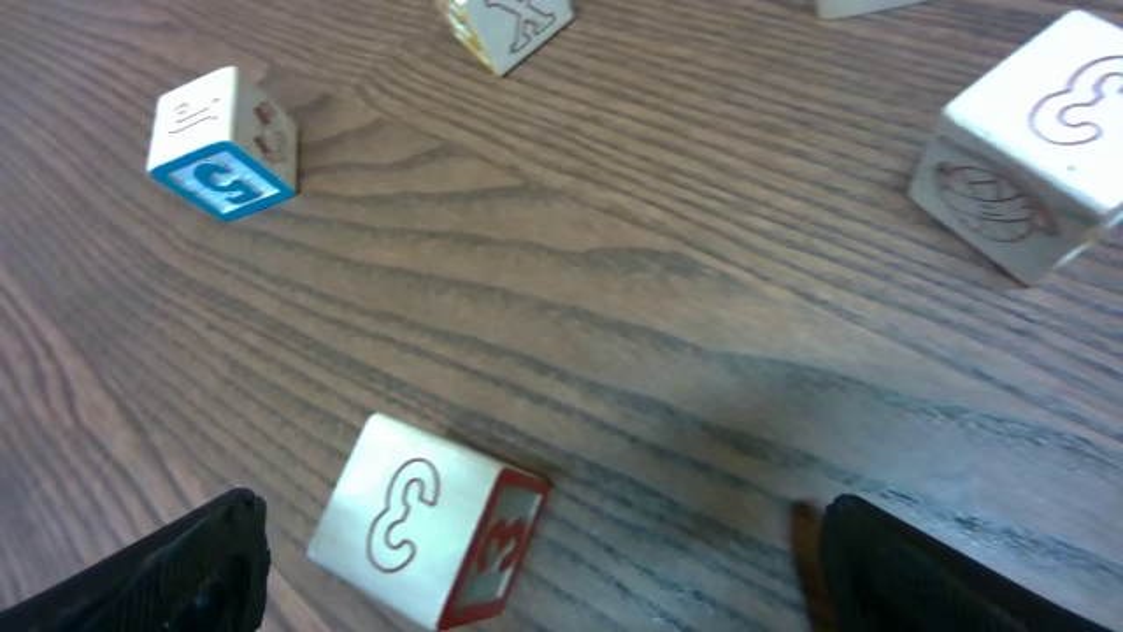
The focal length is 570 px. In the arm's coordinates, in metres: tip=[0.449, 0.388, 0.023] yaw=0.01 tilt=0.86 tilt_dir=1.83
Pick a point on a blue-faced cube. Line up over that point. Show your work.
Blue-faced cube: pixel (220, 144)
Going straight down, the gripper lands at: (593, 528)
Error right in the image ≈ -0.101 m
Error up in the image ≈ 0.102 m
Image right, in the arm's axes = (cos(yaw), sin(yaw)) = (cos(0.01), sin(0.01)) = (1.000, 0.010)
Image up, in the arm's axes = (-sin(yaw), cos(yaw)) = (-0.010, 1.000)
Move = error right × image right + error up × image up = -0.101 × (1.000, 0.010) + 0.102 × (-0.010, 1.000) = (-0.102, 0.101) m
Goal = tip + move = (0.449, 0.388) + (-0.102, 0.101) = (0.347, 0.489) m
Distance to move = √((-0.102)² + 0.101²) = 0.144 m
Lined up already (within 0.02 m)? 0.144 ≥ 0.02, so no
